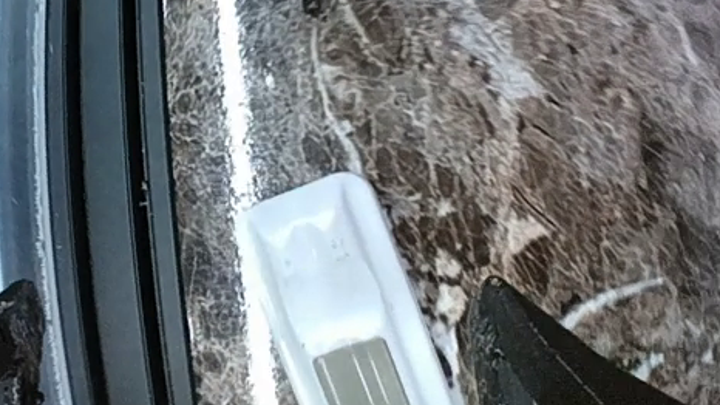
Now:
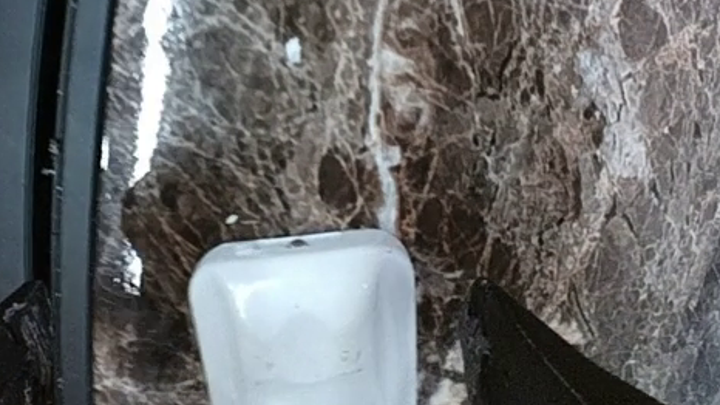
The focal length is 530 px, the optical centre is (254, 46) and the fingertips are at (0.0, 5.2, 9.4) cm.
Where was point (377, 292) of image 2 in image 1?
[345, 201]
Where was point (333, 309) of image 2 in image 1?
[319, 217]
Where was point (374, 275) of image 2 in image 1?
[340, 191]
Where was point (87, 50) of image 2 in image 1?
[154, 116]
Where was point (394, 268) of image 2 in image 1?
[353, 184]
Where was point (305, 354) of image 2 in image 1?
[309, 250]
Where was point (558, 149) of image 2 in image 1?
[457, 92]
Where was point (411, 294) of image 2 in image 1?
[375, 203]
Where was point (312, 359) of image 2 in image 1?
[315, 252]
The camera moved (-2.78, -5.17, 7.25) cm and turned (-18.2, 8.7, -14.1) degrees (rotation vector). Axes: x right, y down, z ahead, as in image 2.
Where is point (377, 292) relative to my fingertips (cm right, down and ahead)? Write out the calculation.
Match in image 1: (345, 201)
Lens distortion: large, but it has little effect on this depth
With the camera's turn undone = (345, 201) rotated by (18.2, -8.7, 14.1) degrees = (244, 36)
Parallax in y = 36 − 292 = -256 px
Pixels from centre = 36 − 46 = -10 px
Depth = (focal length × move down − pixels from centre × move ahead) ÷ parallax = (530 × (-5.17) − (-10) × 7.25) ÷ (-256) = (-2740.1 − (-72.5)) ÷ (-256) = -2667.6 ÷ (-256) = 10.4 cm
Right of the camera ≈ 2.7 cm
Down from the camera ≈ 5.3 cm
From the fingertips = (right, down, depth) − fingertips = (2.7, 5.3, 10.4) − (0.0, 5.2, 9.4) = (2.7, 0.1, 1.0) cm
Between the fingers? maybe
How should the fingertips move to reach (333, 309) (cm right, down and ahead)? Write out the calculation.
Match in image 1: (319, 217)
Lens distortion: large, but it has little effect on this depth
With the camera's turn undone = (319, 217) rotated by (18.2, -8.7, 14.1) degrees = (216, 44)
Parallax in y = 44 − 309 = -265 px
Pixels from centre = 44 − 46 = -2 px
Depth = (focal length × move down − pixels from centre × move ahead) ÷ parallax = (530 × (-5.17) − (-2) × 7.25) ÷ (-265) = (-2740.1 − (-14.5)) ÷ (-265) = -2725.6 ÷ (-265) = 10.3 cm
Right of the camera ≈ 1.7 cm
Down from the camera ≈ 5.6 cm
From the fingertips = (right, down, depth) − fingertips = (1.7, 5.6, 10.3) − (0.0, 5.2, 9.4) = (1.7, 0.4, 0.9) cm
Between the fingers? maybe
